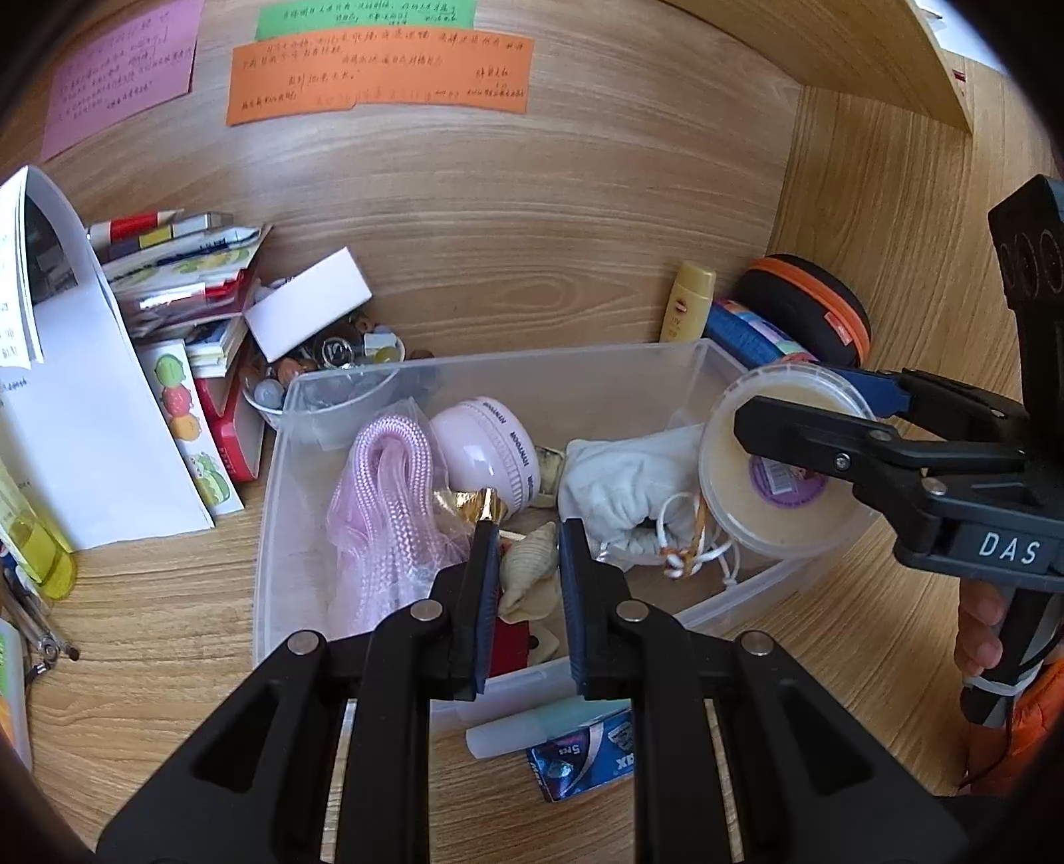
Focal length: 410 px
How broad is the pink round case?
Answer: Approx. 1.5 inches
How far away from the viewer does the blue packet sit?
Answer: Approx. 4.7 inches
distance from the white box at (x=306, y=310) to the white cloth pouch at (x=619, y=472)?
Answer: Approx. 7.2 inches
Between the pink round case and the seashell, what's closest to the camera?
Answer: The seashell
